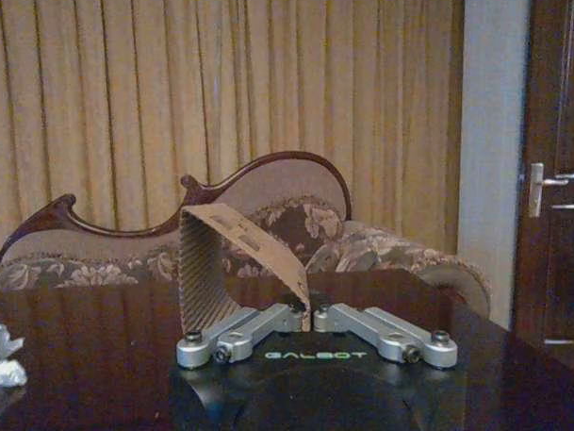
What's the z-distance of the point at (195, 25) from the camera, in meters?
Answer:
About 2.166 meters
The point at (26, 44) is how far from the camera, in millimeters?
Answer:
About 2038 millimeters
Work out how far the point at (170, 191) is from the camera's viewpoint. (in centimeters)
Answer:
About 227.9 centimeters
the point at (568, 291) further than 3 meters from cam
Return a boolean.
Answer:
False
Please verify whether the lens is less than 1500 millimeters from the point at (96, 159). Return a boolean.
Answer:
False
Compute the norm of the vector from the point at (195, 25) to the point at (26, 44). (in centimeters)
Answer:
About 94.1 centimeters
